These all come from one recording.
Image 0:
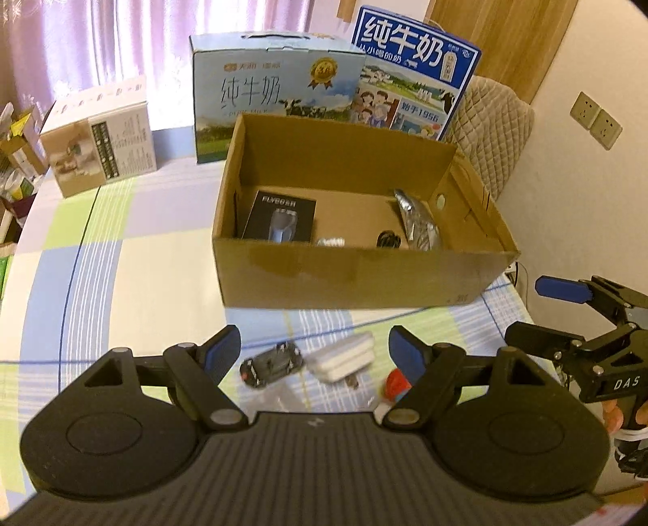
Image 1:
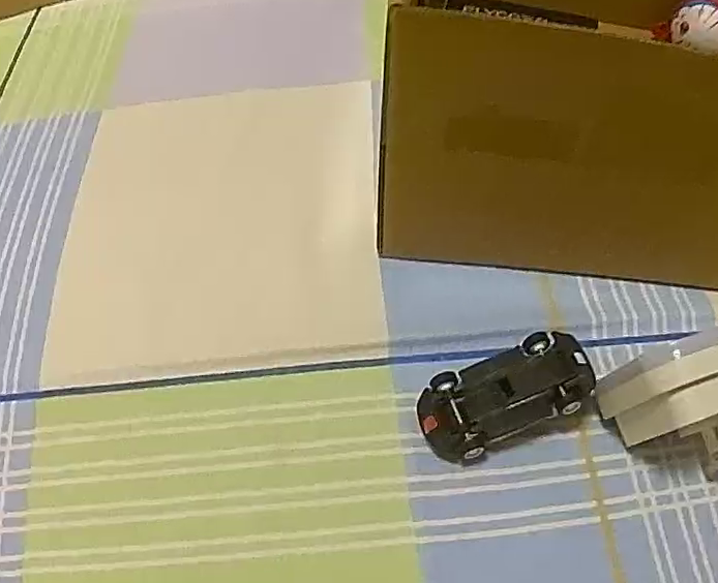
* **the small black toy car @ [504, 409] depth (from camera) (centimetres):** 27.4
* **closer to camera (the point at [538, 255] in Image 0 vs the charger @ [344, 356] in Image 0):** charger @ [344, 356] in Image 0
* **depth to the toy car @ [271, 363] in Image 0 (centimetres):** 29.2
